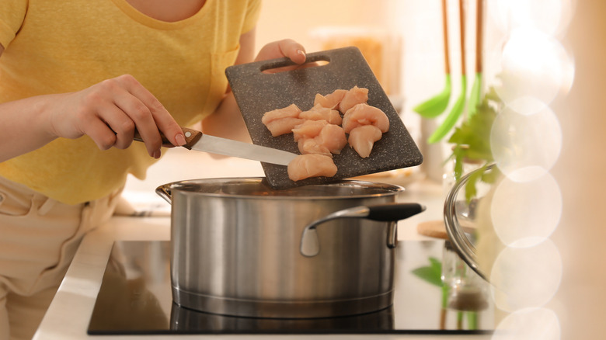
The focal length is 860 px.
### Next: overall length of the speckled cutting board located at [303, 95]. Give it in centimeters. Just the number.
26.7

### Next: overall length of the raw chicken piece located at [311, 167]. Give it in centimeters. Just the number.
5.2

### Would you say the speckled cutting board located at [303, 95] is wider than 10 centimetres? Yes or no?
Yes.

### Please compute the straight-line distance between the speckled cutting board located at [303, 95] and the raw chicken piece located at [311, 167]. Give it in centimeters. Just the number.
18.6

